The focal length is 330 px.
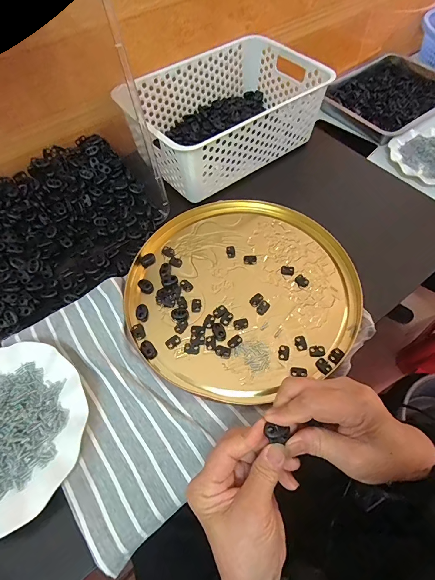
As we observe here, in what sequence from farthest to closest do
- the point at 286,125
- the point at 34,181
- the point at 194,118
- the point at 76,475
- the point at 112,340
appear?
the point at 194,118
the point at 286,125
the point at 34,181
the point at 112,340
the point at 76,475

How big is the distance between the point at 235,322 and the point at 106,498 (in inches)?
8.90

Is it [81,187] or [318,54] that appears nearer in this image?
[81,187]

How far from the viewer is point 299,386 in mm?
279

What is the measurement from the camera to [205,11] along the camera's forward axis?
1.732ft

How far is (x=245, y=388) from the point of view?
0.37 m

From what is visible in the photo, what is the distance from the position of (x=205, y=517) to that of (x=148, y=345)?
0.20 meters

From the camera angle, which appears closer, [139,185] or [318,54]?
[139,185]

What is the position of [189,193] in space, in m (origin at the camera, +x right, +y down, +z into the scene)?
(-0.044, -0.151, 0.513)

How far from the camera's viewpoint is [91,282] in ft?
1.48

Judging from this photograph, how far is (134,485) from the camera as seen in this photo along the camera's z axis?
12.76 inches

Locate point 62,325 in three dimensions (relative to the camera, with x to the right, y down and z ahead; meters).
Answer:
(-0.196, 0.045, 0.415)

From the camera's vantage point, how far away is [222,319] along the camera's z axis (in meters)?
0.41

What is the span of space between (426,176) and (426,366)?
2.037ft

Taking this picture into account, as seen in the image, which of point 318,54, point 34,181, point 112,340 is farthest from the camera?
point 318,54

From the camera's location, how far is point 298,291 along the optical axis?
43.1cm

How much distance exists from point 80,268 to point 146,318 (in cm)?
12.5

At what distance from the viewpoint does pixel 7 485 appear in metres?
0.32

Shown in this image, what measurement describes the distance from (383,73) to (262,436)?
1.02 metres

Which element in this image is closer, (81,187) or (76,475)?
(76,475)

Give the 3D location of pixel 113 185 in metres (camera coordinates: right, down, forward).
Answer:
(-0.157, -0.158, 0.496)

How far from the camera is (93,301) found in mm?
428

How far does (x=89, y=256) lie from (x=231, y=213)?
0.22m
